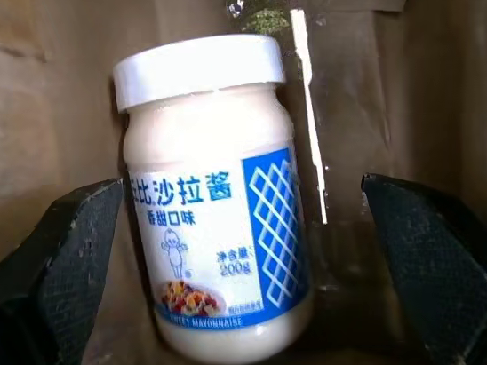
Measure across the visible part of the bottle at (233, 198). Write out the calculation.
Actual span ≈ 5.3 cm
Opposite edges: (136, 212), (299, 190)
Span in pixels = √((299 - 136)² + (212 - 190)²) = 164 px
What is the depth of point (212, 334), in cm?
10.4
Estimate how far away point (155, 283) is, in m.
0.11
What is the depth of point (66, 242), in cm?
6.5
